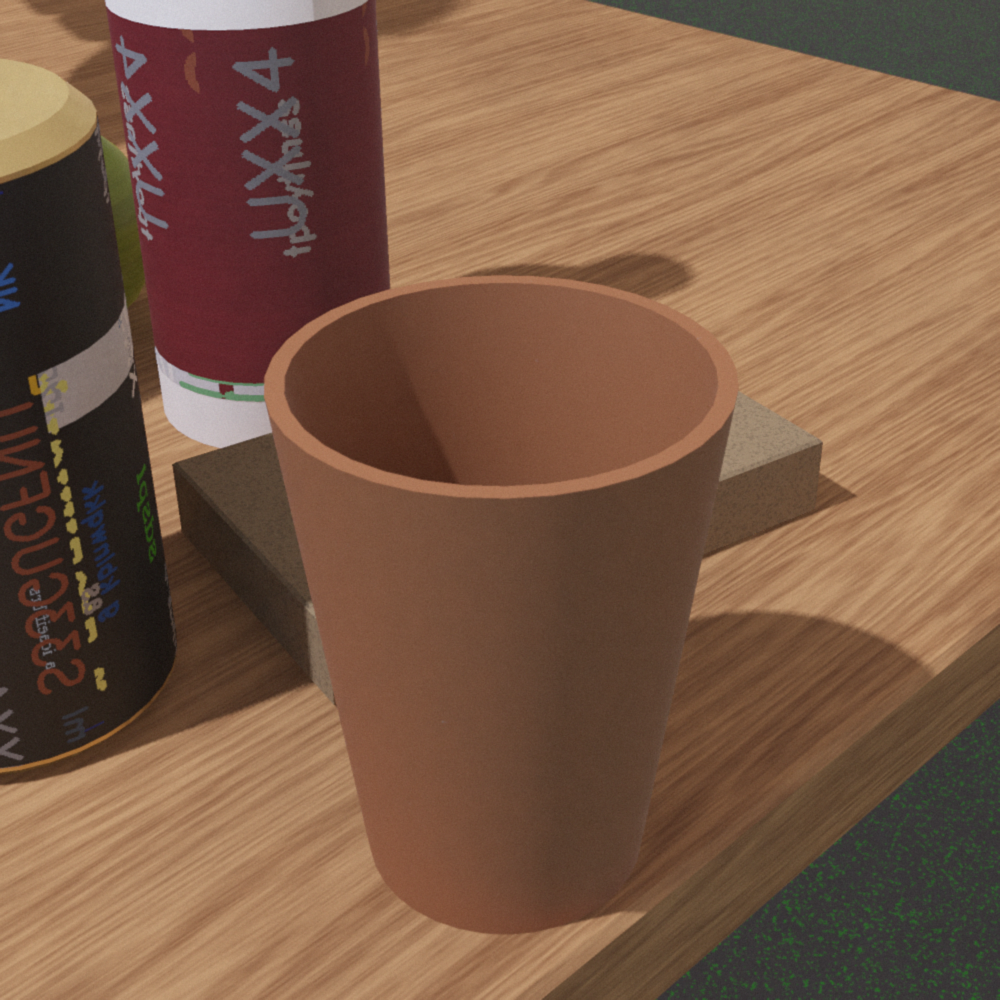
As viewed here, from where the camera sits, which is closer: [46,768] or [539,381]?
[539,381]

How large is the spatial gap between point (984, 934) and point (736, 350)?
1166 mm

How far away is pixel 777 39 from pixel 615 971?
3970mm

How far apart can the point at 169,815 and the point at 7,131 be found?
0.126 meters

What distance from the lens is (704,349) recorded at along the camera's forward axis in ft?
0.783

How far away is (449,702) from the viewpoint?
0.228 metres

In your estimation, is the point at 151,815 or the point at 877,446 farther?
the point at 877,446

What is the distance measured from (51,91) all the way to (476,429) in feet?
0.303

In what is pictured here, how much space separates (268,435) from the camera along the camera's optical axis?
1.200 feet

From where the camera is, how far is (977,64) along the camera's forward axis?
12.360 feet

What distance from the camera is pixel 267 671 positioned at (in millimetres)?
323

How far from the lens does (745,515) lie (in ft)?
1.176

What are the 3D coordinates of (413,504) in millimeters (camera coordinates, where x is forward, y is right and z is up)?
(205, -12, -1)

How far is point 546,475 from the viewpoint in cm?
27.4

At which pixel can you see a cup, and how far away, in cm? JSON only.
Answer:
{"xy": [502, 592], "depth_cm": 21.3}

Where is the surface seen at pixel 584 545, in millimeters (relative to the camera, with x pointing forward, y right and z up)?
(210, 12, -6)

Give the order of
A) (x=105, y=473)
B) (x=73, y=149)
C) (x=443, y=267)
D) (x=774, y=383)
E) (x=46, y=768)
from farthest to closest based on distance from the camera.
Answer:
(x=443, y=267) > (x=774, y=383) > (x=46, y=768) > (x=105, y=473) > (x=73, y=149)

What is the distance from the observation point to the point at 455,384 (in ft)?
0.874
